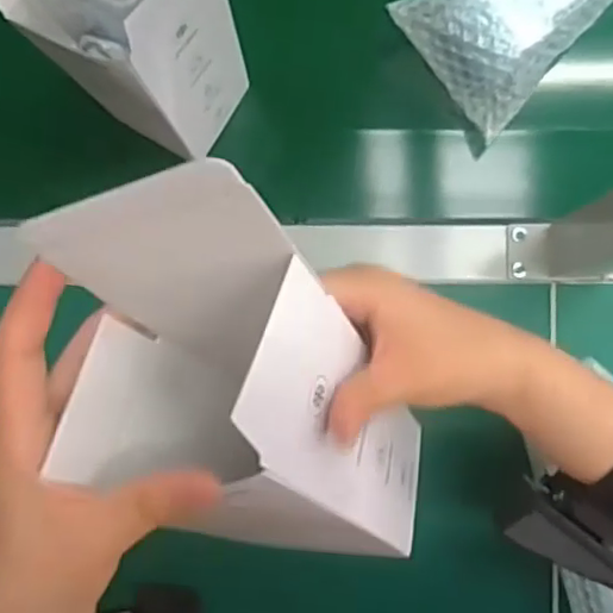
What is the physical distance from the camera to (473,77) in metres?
0.478

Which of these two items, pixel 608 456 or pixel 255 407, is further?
pixel 608 456

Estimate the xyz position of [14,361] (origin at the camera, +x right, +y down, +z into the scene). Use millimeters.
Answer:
(-92, 18, 232)

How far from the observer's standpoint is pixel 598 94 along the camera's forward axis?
59.3 cm

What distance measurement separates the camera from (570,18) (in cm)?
47.1

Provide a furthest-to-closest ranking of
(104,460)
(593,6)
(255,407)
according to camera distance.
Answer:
1. (593,6)
2. (104,460)
3. (255,407)

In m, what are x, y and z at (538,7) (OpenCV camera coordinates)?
(0.151, -0.192, 0.464)

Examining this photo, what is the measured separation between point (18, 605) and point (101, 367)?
87 millimetres

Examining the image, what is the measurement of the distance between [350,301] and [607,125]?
1.352 feet

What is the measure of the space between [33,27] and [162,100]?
74 millimetres

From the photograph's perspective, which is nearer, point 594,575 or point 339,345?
point 339,345

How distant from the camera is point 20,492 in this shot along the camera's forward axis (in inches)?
9.46

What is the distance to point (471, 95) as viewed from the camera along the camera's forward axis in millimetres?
497

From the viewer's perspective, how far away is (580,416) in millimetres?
317

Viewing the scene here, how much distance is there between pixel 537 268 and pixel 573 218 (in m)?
0.042

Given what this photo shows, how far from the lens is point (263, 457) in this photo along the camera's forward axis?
0.237 m

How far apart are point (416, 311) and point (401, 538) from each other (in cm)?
13.0

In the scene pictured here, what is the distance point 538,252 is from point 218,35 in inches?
10.27

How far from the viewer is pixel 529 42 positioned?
1.527 ft

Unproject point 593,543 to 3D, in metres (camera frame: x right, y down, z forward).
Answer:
(0.138, 0.114, 0.335)

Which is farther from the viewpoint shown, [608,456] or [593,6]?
[593,6]

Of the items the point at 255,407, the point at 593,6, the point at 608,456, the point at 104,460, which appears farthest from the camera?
the point at 593,6

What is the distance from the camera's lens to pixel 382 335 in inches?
11.45
